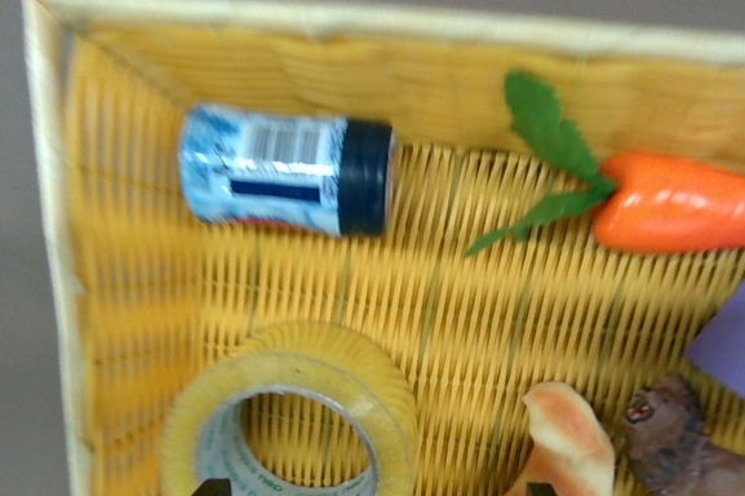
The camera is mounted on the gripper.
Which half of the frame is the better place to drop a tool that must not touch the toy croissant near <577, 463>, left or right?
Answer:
left
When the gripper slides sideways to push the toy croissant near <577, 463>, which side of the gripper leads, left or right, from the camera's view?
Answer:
right
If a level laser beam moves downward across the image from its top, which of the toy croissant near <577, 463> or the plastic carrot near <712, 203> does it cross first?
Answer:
the plastic carrot
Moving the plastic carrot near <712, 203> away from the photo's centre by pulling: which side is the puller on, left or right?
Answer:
right
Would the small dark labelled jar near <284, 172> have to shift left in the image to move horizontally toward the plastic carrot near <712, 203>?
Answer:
no
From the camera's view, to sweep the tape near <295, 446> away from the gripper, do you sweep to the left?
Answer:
yes
